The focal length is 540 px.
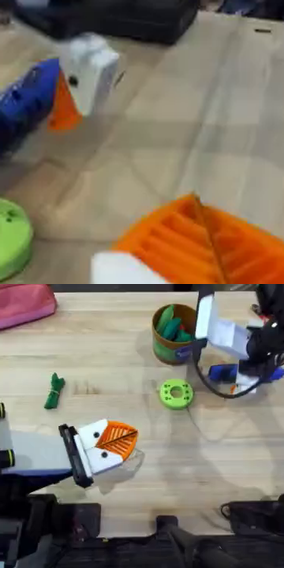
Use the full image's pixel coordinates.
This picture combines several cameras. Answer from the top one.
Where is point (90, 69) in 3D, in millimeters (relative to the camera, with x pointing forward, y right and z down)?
(434, -42, -58)

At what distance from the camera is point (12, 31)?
831 millimetres

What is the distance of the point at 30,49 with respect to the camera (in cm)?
77.0

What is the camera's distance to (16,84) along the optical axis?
0.564m

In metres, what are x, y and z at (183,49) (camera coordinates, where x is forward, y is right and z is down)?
(0.812, 0.057, -0.134)

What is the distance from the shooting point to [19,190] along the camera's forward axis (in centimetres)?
47.4

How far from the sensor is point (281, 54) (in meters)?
0.823

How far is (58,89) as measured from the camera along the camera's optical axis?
47.2 centimetres

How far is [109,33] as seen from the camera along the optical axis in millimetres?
837

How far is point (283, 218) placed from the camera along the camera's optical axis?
480 millimetres

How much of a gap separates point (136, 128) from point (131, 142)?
1.09 inches

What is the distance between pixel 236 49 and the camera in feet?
2.716

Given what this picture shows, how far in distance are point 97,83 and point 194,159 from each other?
15.6 cm

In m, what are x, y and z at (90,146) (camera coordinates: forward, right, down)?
(0.553, -0.054, 0.005)

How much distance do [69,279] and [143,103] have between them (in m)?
0.304
